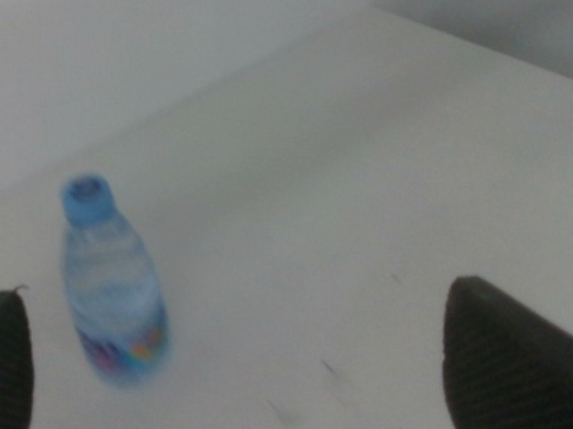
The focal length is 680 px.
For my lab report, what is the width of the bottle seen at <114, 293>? around 6.4 centimeters
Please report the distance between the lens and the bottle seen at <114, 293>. around 43.7 centimeters
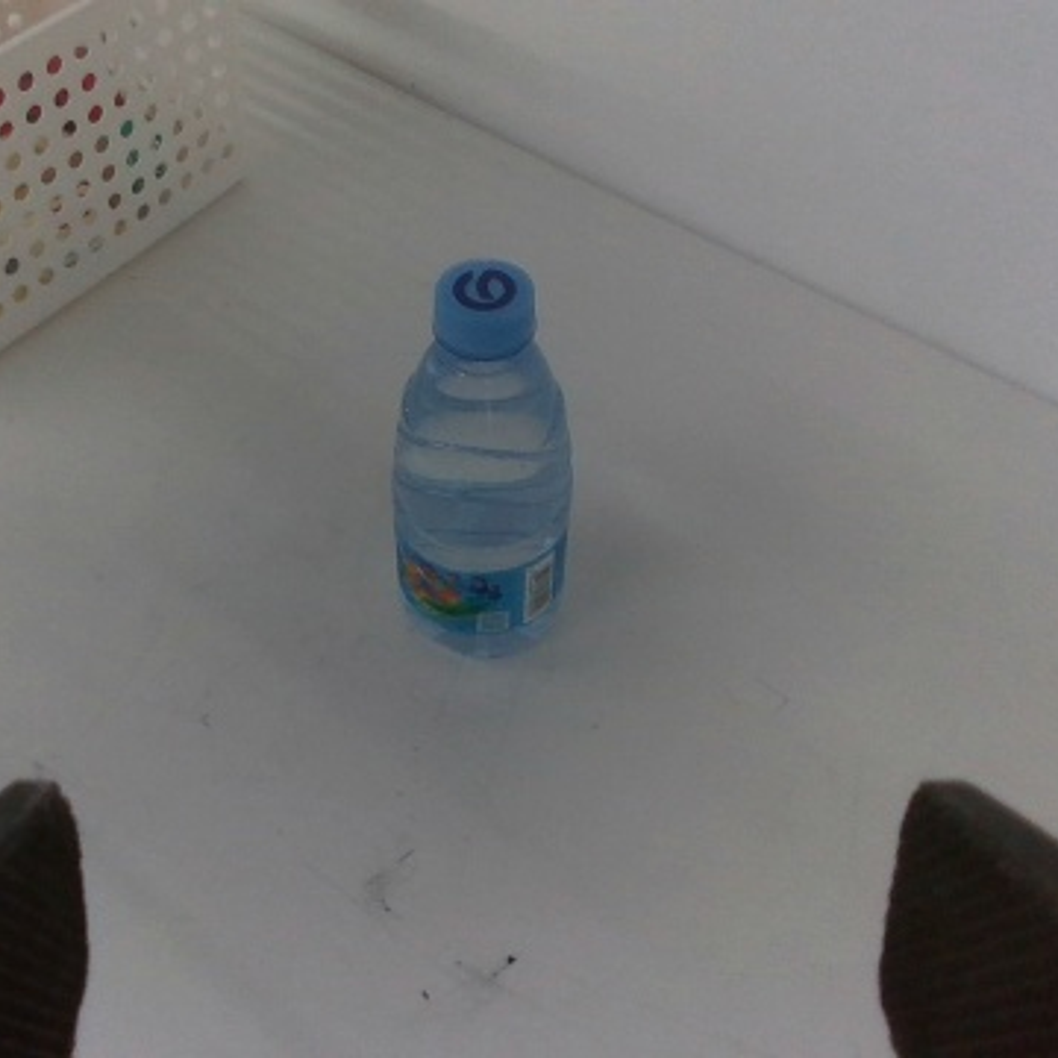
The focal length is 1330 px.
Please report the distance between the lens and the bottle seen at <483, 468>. around 44.0 centimeters
